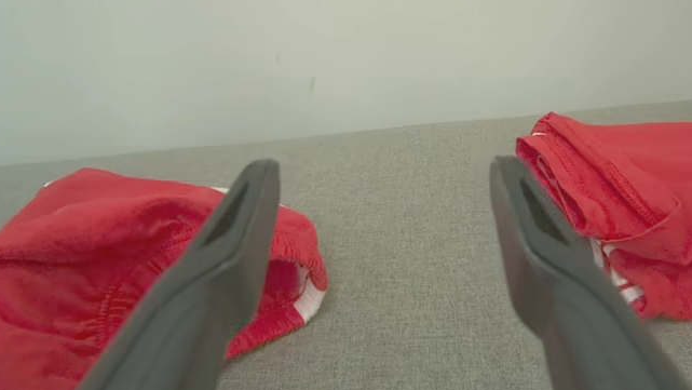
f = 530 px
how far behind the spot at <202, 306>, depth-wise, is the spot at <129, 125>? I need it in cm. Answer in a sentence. The depth gap between the spot at <202, 306> and the farther spot at <129, 125> is 59.2cm.
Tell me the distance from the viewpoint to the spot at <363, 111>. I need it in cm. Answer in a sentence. From the viewpoint of this photo, the spot at <363, 111> is 62.6cm away.
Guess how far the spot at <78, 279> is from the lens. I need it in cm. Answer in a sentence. Relative to the camera, the spot at <78, 279> sits at a depth of 21.2cm.
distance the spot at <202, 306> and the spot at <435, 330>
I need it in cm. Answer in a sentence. A straight line from the spot at <202, 306> to the spot at <435, 330> would be 18.6cm long.
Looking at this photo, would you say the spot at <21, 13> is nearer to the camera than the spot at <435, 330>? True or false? False.
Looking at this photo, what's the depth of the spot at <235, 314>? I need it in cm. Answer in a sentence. Seen from the camera, the spot at <235, 314> lies at a depth of 9.1cm.
